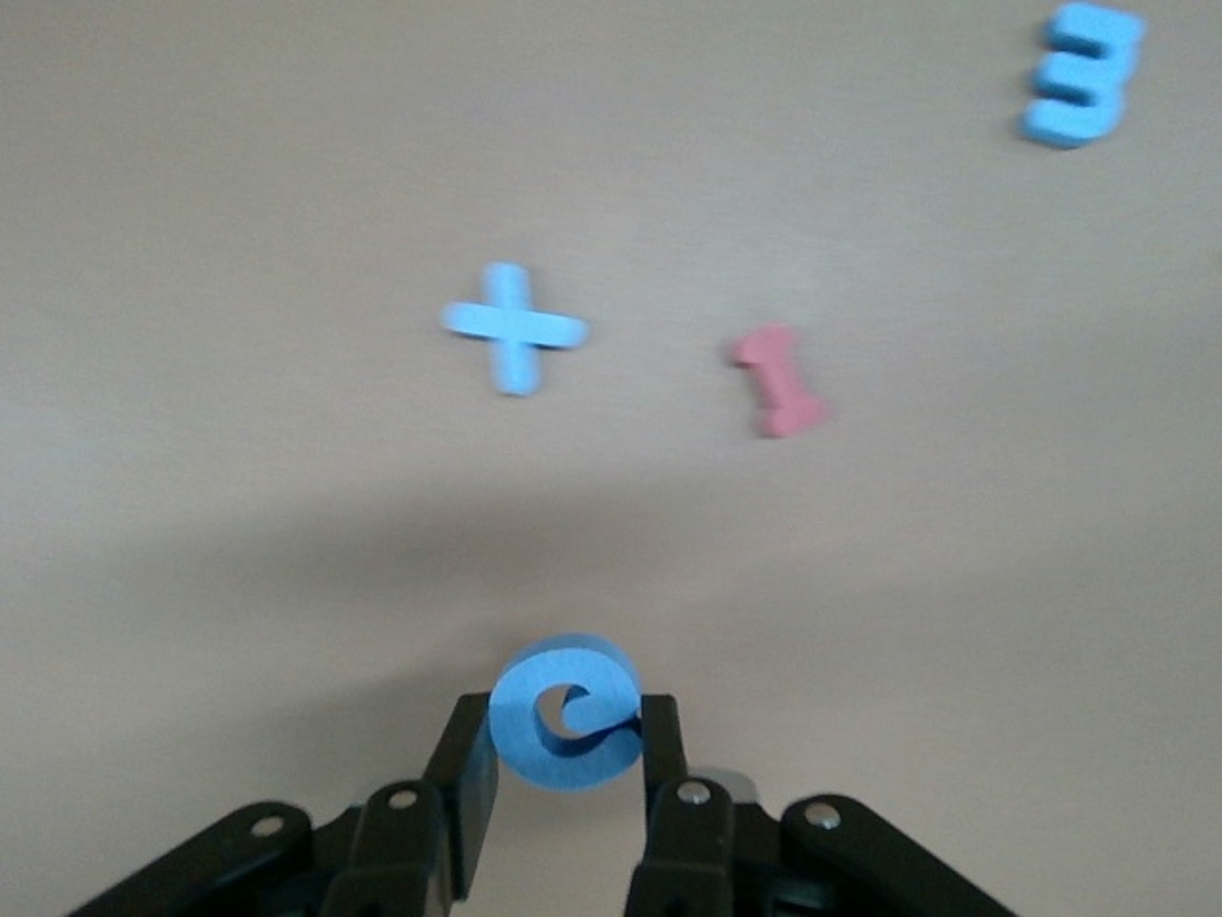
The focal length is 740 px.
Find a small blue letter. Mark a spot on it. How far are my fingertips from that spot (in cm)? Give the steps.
Where the fingertips would meet: pixel (567, 730), depth ≈ 16.4 cm
Small blue letter: pixel (566, 717), depth ≈ 15.2 cm
Ahead = object depth - fingertip depth = 15.2 - 16.4 = -1.2 cm
Right of the fingertips ≈ 0.1 cm
Down from the fingertips ≈ -0.7 cm
Straight-line distance = √(ahead² + right² + down²) = √((-1.2)² + 0.1² + (-0.7)²) = 1.4 cm
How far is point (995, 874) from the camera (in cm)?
22.8
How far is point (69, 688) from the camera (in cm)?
21.9
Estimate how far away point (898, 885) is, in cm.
9.3
